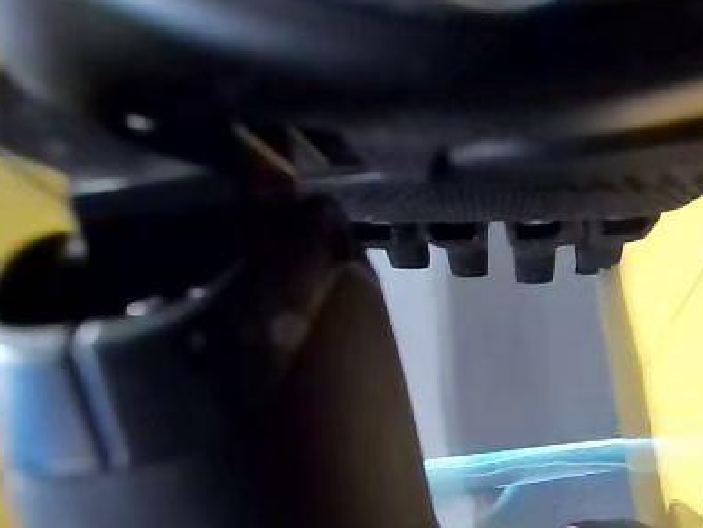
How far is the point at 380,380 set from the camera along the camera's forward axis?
69mm

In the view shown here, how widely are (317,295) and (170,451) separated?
0.02m

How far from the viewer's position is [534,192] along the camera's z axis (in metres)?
0.07

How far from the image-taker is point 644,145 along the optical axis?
0.06 m

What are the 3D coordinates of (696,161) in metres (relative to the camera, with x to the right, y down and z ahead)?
(0.042, -0.013, 0.062)

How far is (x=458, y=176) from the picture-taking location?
0.07m

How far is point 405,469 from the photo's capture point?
73mm

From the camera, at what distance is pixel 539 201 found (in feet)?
0.23

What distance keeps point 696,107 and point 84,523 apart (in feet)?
0.24

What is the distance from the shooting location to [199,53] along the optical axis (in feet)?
0.18

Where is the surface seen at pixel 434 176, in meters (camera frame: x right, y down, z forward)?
(0.010, -0.010, 0.065)

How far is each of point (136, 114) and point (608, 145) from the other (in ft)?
0.17

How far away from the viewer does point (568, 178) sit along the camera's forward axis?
0.06 meters

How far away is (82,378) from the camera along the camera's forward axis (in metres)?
0.05

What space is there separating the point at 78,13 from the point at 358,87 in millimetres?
26

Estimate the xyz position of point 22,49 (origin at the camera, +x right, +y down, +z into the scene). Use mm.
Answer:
(-32, -21, 62)

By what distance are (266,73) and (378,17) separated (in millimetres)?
12

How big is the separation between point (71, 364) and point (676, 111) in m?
0.06
